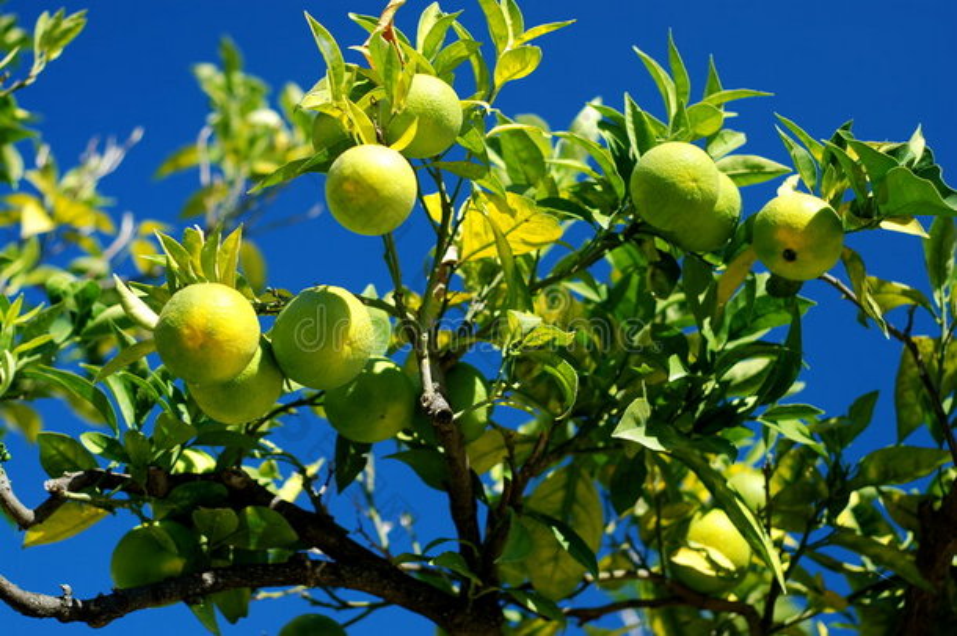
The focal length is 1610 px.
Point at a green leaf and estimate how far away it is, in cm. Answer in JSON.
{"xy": [735, 509], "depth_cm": 109.8}
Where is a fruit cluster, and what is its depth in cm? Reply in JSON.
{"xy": [717, 212], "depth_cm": 110.7}
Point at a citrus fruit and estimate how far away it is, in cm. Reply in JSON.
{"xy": [207, 333], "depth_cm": 94.7}
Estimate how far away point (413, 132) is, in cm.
99.8
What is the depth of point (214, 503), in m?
1.126
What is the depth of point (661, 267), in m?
1.163
